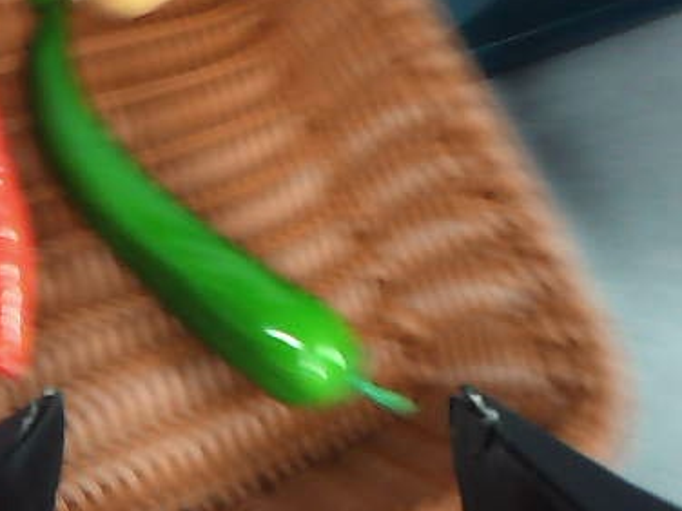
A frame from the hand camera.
Query: What is the depth value of the spot at <485, 366>? Tell me briefly.
Result: It's roughly 0.268 m from the lens.
Query: How far off is the woven basket at <427, 178> from the pepper at <193, 256>? Tell me briefly.
Result: They're about 0.081 m apart.
Query: Q: distance between the spot at <419, 29> and the spot at <432, 328>? Tell me briefly.
Result: The distance is about 0.096 m.
